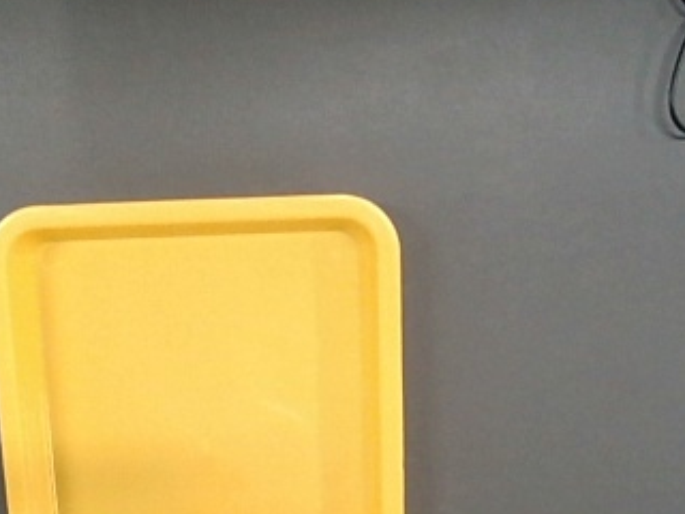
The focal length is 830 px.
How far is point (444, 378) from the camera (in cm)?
56.0
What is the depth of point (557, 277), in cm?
54.6
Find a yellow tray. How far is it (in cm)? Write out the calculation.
Pixel: (11, 450)
Edges: (1, 451), (403, 437)
Size in pixels = sqrt((403 - 1)^2 + (451 - 437)^2) = 402 px
True size ≈ 26.5 cm
Distance from the camera = focal length * true size / size in pixels = 830 * 26.5 / 402 = 54.7 cm
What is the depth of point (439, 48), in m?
0.525
